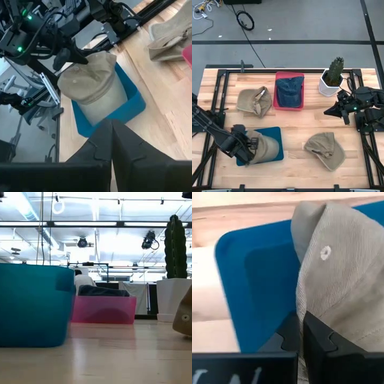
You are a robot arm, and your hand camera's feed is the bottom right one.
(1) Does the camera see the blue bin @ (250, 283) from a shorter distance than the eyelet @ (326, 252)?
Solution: no
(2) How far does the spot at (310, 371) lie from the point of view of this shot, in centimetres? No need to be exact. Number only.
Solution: 8
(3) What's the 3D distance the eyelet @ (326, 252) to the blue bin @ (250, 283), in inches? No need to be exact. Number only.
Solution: 5
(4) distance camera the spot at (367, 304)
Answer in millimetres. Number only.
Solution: 127
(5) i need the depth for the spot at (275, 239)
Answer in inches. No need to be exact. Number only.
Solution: 8
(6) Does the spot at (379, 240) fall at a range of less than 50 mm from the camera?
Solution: no
